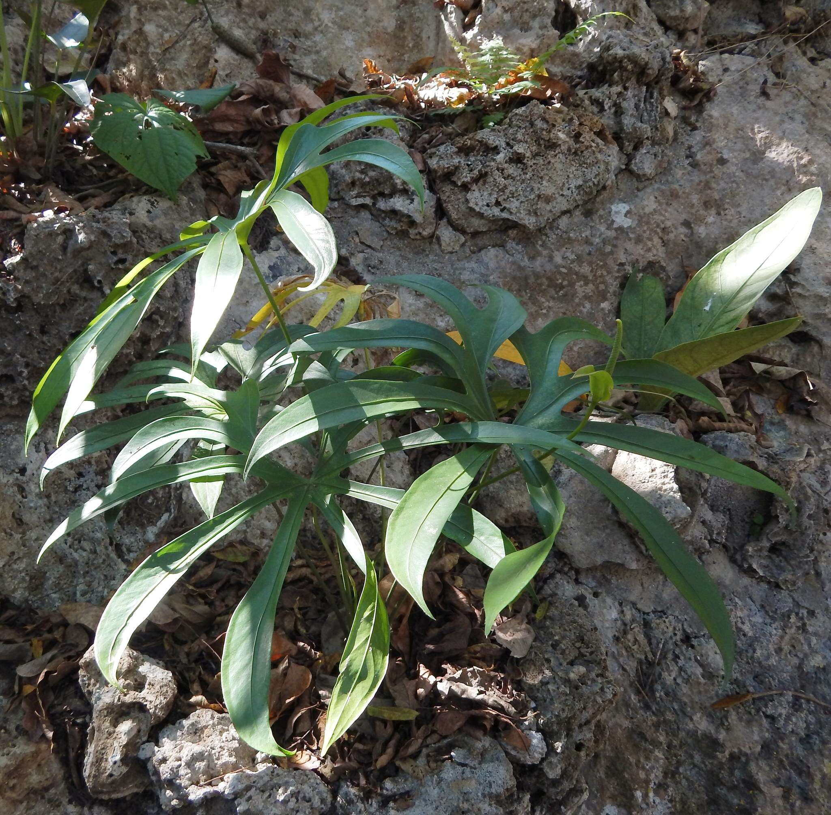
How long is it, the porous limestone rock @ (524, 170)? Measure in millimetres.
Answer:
223 mm
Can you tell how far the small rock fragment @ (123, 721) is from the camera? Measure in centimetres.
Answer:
76.7 cm
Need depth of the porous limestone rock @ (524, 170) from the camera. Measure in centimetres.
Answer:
108.5 cm
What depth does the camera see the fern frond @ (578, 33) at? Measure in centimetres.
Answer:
109.7 cm
